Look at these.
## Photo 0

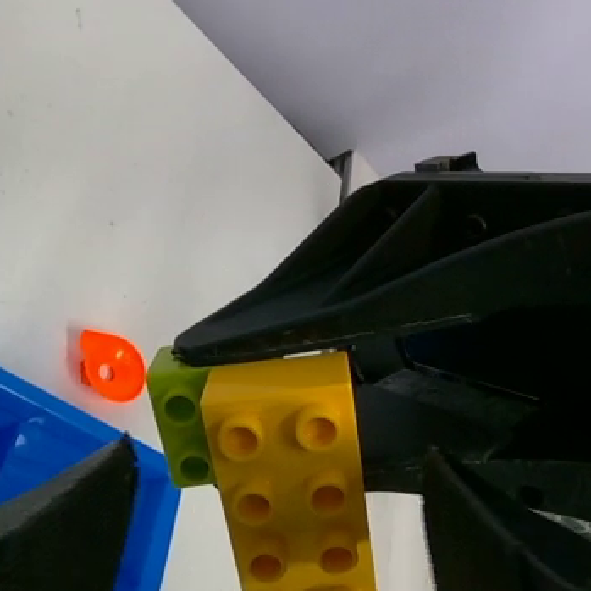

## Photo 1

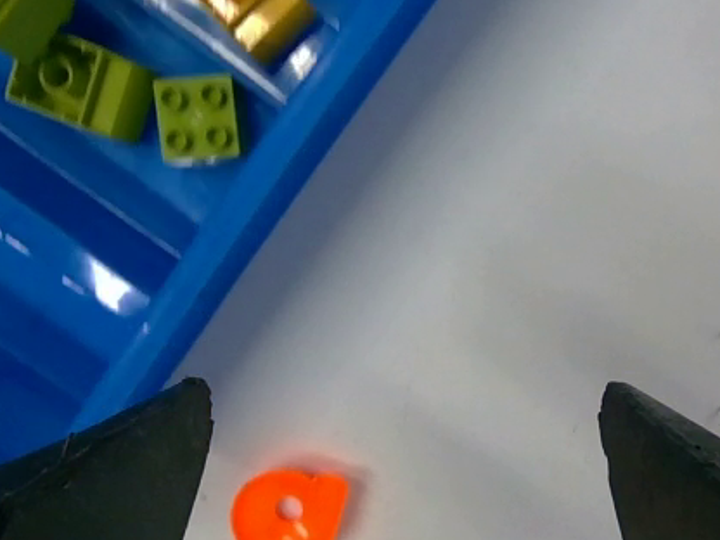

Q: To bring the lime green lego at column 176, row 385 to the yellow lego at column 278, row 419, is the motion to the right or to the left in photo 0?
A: Right
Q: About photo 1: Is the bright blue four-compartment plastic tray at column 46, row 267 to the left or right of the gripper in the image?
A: Left
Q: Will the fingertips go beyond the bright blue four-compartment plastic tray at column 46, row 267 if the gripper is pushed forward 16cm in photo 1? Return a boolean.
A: True
